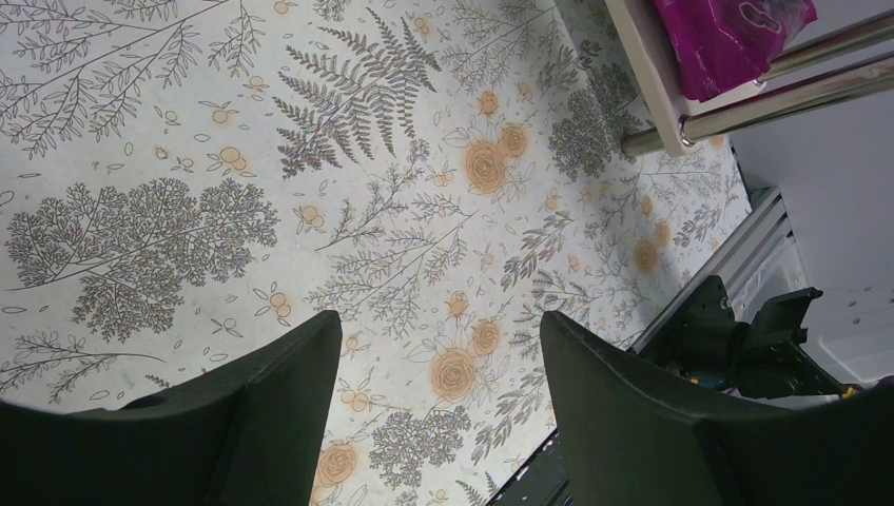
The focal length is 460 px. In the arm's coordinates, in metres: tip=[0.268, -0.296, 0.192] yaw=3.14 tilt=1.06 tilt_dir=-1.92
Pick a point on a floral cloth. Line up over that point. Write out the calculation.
Floral cloth: pixel (284, 160)
Going straight down, the gripper lands at: (305, 305)
Error right in the image ≈ -0.017 m
Error up in the image ≈ 0.096 m
Image right, in the arm's axes = (cos(yaw), sin(yaw)) = (cos(3.14), sin(3.14)) = (-1.000, 0.002)
Image up, in the arm's axes = (-sin(yaw), cos(yaw)) = (-0.002, -1.000)
Move = error right * image right + error up * image up = -0.017 * (-1.000, 0.002) + 0.096 * (-0.002, -1.000) = (0.017, -0.096) m
New position = tip + move = (0.268, -0.296) + (0.017, -0.096) = (0.285, -0.392) m
Distance to move = sqrt(0.017^2 + (-0.096)^2) = 0.097 m
Lined up already (within 0.02 m)? 0.097 >= 0.02, so no
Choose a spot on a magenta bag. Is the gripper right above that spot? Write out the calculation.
Magenta bag: pixel (731, 34)
Going straight down, the gripper lands at: (305, 305)
Error right in the image ≈ 0.293 m
Error up in the image ≈ 0.213 m
Image right, in the arm's axes = (cos(yaw), sin(yaw)) = (cos(3.14), sin(3.14)) = (-1.000, 0.002)
Image up, in the arm's axes = (-sin(yaw), cos(yaw)) = (-0.002, -1.000)
Move = error right * image right + error up * image up = 0.293 * (-1.000, 0.002) + 0.213 * (-0.002, -1.000) = (-0.293, -0.212) m
New position = tip + move = (0.268, -0.296) + (-0.293, -0.212) = (-0.025, -0.508) m
Distance to move = sqrt((-0.293)^2 + (-0.212)^2) = 0.362 m
Lined up (within 0.02 m)? 0.362 >= 0.02, so no
